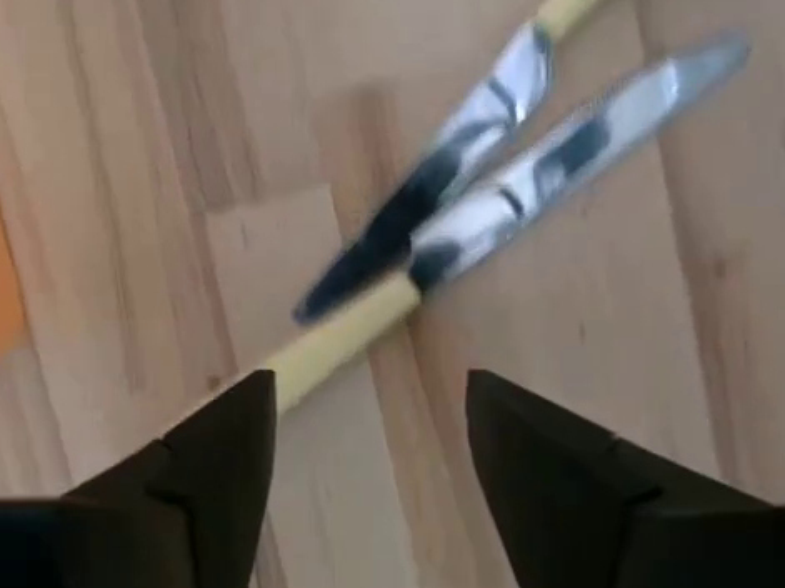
Answer false or true: in the wrist camera view, the gripper is to the right of the silver blade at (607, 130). false
Explaining to a person looking back at the camera: is the silver blade on their right or left relative to the yellow handle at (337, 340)? left
Reading the image line by line, starting at the top like a page of text, which of the silver blade or the yellow handle comes later? the yellow handle
Going from the top of the image toward the bottom, which do you get to later: the silver blade or the yellow handle? the yellow handle
